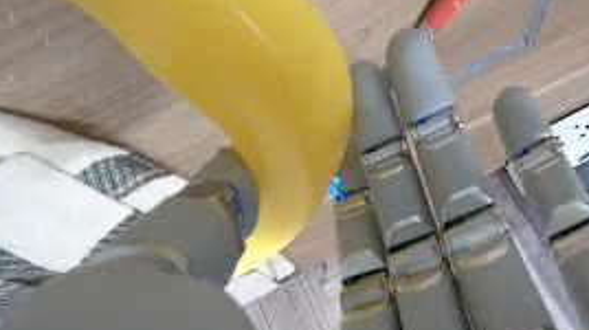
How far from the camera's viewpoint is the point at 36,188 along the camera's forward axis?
29.5cm

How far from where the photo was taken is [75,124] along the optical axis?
0.28 m

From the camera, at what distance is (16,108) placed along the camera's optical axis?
0.26m

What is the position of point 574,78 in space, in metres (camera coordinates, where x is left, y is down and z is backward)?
(-0.308, -0.089, -0.511)

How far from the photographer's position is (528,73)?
0.45m

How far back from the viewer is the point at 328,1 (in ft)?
0.92

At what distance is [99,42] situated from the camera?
24.7 cm

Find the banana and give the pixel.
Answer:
[172,5]

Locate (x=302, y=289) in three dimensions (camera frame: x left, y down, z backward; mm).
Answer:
(-12, 146, -617)

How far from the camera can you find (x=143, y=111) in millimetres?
290

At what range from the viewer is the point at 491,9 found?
34.6 cm
